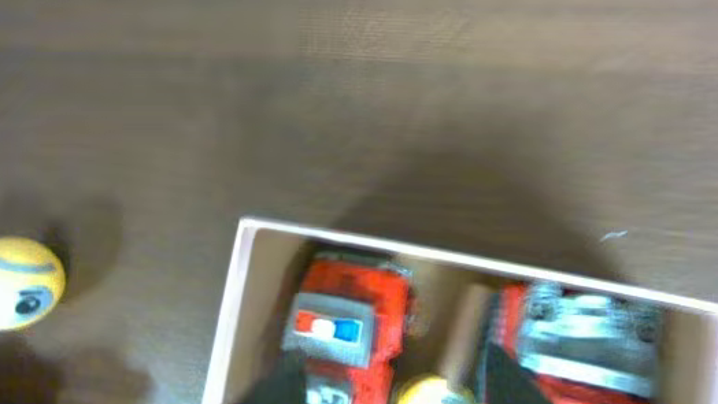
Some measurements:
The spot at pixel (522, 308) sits 20.3 cm from the camera.
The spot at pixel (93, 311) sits 31.7 cm from the camera.
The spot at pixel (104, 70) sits 34.2 cm from the camera.
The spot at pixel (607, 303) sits 18.2 cm from the camera.
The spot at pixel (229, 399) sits 18.8 cm from the camera.
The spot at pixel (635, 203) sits 24.1 cm from the camera.
